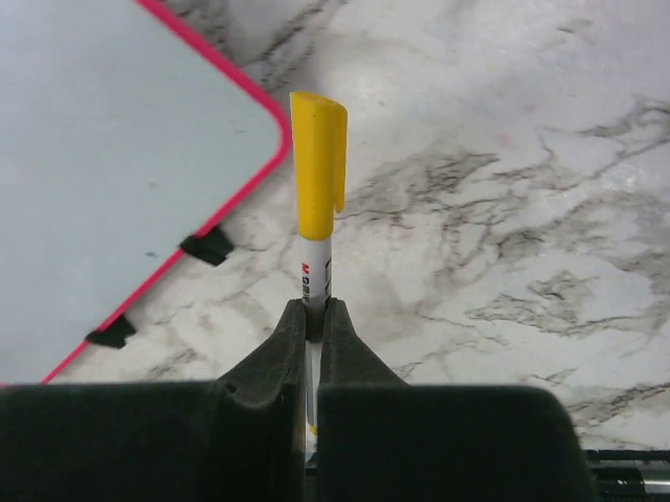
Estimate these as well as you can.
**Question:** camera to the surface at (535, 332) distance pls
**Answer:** About 25.4 centimeters

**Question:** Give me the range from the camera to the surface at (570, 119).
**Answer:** About 20.6 centimeters

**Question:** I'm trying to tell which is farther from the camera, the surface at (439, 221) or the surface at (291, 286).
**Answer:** The surface at (291, 286)

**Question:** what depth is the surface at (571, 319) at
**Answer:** About 24.4 centimeters

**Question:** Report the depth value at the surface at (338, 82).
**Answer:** About 23.4 centimeters

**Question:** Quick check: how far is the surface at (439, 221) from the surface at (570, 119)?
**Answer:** About 8.5 centimeters

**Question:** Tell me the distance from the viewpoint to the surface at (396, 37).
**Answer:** About 21.6 centimeters

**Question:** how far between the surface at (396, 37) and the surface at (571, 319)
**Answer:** About 19.1 centimeters

